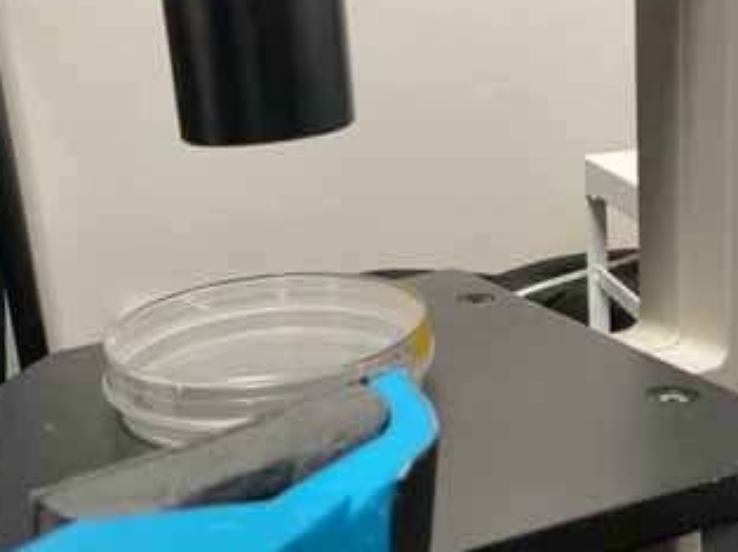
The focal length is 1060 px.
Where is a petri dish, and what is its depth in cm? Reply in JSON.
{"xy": [222, 353], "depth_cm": 28.9}
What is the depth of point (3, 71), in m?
1.110
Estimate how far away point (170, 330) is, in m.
0.304
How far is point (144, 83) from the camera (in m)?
1.120
